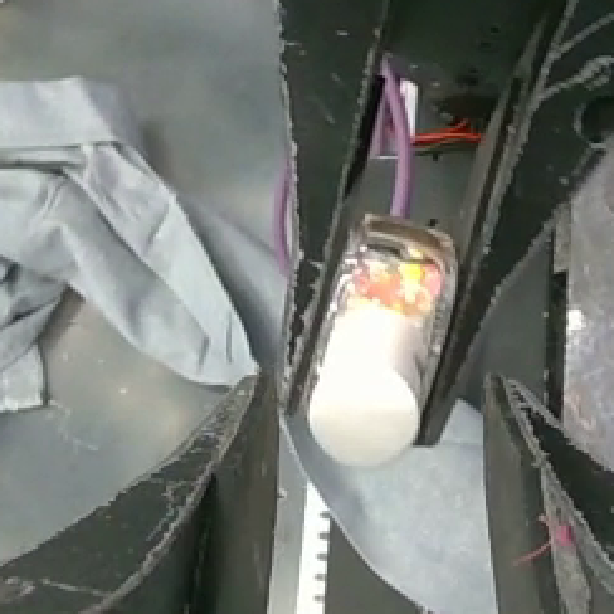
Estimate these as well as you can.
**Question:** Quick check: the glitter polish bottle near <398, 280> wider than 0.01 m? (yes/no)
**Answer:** Yes.

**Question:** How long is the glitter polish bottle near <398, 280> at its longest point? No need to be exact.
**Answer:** 2 in.

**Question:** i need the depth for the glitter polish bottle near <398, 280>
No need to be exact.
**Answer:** 7 in.

